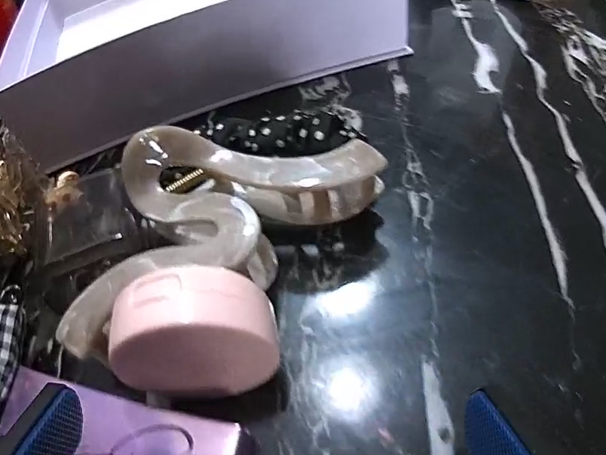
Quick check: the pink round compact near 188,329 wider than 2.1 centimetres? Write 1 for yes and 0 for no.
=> 1
